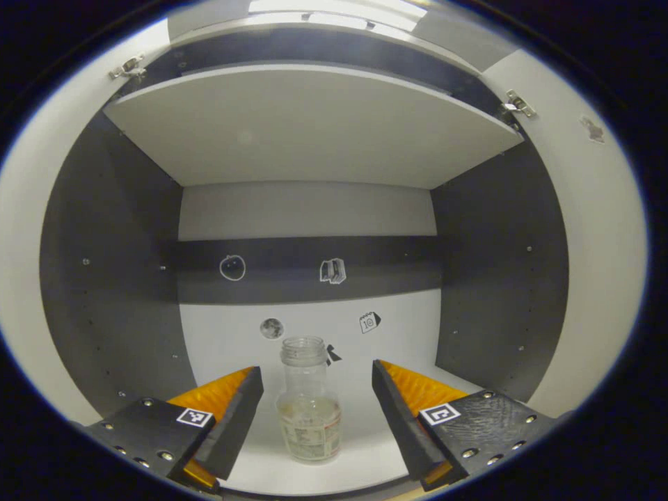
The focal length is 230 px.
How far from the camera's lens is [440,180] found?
0.400 meters

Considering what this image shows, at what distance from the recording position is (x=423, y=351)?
16.57 inches

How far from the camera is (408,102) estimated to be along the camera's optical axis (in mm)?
179

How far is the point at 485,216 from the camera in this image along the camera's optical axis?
31.6 centimetres

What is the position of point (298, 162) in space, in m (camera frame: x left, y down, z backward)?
(0.052, -0.155, -0.317)

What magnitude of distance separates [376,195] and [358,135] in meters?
0.193

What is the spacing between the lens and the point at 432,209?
1.511ft

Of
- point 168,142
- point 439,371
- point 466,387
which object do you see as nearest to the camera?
point 168,142

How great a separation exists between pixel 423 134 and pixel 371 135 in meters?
0.072

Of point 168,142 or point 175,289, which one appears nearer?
point 168,142

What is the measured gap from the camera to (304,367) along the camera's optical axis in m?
0.168

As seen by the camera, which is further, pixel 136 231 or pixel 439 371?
pixel 439 371

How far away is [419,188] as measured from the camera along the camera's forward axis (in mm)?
453

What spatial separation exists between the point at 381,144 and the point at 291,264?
26.2 cm

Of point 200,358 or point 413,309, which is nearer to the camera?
point 200,358

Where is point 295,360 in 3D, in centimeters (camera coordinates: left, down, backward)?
(3.2, 10.8, -16.9)

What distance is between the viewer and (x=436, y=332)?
1.420 feet

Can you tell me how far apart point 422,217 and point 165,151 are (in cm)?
48.7

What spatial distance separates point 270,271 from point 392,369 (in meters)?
0.283

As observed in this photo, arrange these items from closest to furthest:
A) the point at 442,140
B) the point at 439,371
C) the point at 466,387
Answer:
1. the point at 442,140
2. the point at 466,387
3. the point at 439,371

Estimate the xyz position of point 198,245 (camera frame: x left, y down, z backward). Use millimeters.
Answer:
(235, -10, -337)

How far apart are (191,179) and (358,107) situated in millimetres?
302

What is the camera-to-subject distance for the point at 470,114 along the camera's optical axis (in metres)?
0.181
